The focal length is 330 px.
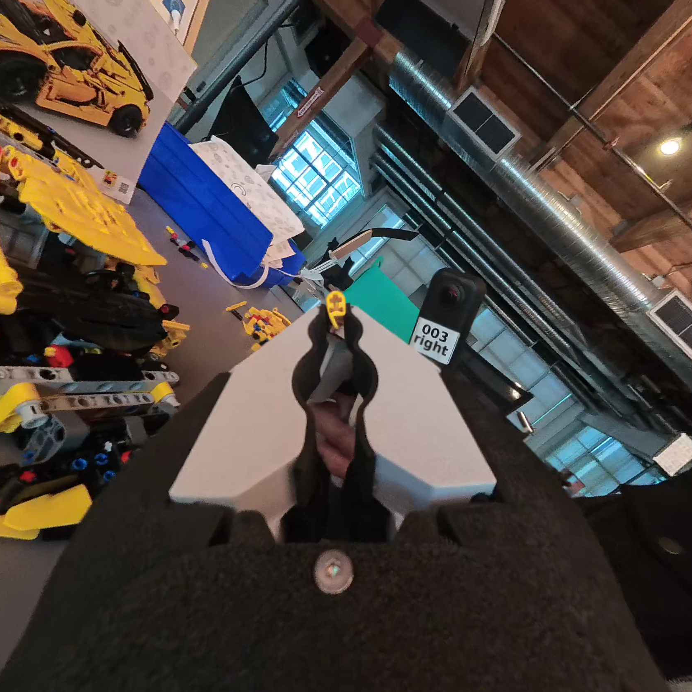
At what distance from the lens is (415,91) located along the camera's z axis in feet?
11.14

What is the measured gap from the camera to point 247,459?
7.1cm

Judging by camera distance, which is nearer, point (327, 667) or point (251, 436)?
point (327, 667)

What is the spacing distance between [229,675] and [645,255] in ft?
16.88

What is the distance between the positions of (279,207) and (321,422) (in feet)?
1.84

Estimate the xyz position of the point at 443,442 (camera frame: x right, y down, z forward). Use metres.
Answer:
(0.022, 0.022, 0.076)

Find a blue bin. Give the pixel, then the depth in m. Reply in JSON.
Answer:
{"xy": [210, 210], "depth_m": 0.512}

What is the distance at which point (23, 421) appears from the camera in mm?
116

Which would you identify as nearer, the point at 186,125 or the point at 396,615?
the point at 396,615

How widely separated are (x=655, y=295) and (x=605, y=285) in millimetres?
405

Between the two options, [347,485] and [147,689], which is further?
[347,485]

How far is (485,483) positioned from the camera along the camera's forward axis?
0.221 ft

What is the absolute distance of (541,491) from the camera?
0.217 ft

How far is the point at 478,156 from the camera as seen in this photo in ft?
11.00

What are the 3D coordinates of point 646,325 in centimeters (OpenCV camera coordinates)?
(297.3, -20.8, 334.4)

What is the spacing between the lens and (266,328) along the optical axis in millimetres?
459

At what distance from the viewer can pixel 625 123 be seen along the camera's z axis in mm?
2877

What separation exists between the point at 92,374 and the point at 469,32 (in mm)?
930
